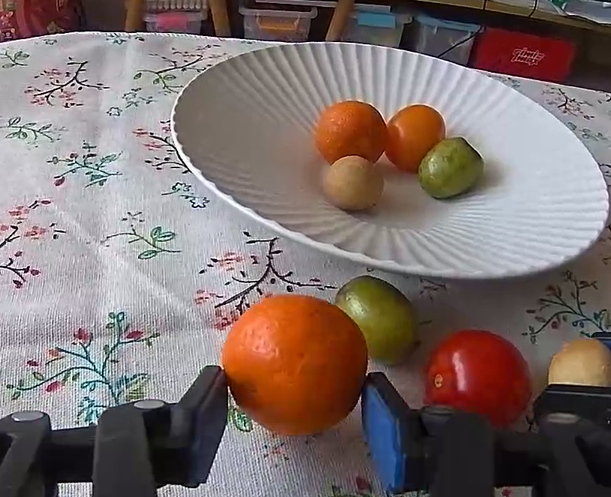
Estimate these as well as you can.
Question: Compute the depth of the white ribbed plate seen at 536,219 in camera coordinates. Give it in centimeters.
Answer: 24.0 cm from the camera.

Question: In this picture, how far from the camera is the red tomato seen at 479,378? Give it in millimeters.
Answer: 170 mm, roughly.

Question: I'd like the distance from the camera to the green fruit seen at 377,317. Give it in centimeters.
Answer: That's 19.4 cm.

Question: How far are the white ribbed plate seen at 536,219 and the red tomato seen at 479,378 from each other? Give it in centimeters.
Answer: Around 10.2 cm.

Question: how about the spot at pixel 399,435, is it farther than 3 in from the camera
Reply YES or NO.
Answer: YES

